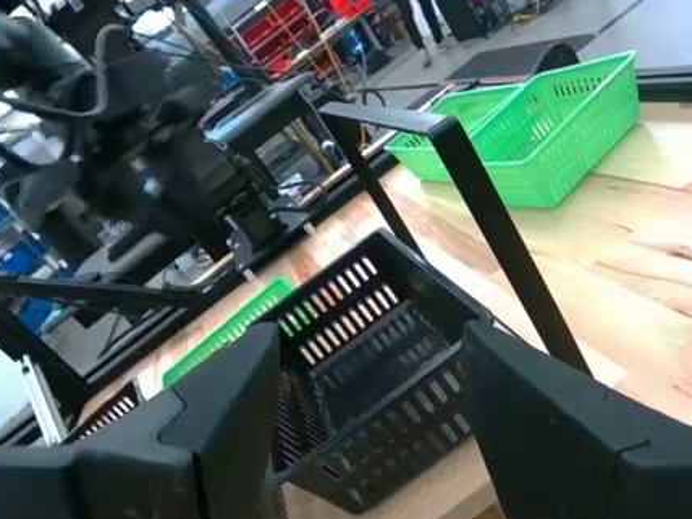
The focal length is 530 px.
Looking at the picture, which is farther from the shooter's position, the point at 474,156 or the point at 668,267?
the point at 668,267

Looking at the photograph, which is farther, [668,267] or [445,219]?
[445,219]

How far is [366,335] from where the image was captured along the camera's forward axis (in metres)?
0.369

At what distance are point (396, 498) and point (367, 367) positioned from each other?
111mm

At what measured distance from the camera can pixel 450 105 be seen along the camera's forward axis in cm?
69.8

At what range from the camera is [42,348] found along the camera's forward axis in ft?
2.564

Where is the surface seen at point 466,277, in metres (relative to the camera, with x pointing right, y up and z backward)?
(0.098, -0.014, -0.437)

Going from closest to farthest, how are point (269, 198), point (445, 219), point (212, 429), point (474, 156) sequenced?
1. point (212, 429)
2. point (474, 156)
3. point (445, 219)
4. point (269, 198)

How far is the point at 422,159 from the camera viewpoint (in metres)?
0.622

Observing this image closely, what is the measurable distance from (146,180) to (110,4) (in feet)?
1.035

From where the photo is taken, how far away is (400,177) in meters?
0.734

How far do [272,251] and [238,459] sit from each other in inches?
27.52

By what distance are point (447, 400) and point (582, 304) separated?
16.2 centimetres

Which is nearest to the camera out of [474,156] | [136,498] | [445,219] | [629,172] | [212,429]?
[136,498]

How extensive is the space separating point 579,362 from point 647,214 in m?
0.215

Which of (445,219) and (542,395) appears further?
(445,219)

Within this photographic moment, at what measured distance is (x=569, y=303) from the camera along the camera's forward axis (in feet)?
1.153

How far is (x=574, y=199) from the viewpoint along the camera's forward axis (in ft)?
1.471

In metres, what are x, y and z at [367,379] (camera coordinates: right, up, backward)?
(0.014, -0.077, -0.342)

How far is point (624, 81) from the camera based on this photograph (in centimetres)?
46.9

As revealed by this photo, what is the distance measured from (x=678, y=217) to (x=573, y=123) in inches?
4.93

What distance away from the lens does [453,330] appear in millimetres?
295

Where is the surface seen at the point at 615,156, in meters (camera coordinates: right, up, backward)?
(0.232, 0.089, -0.465)
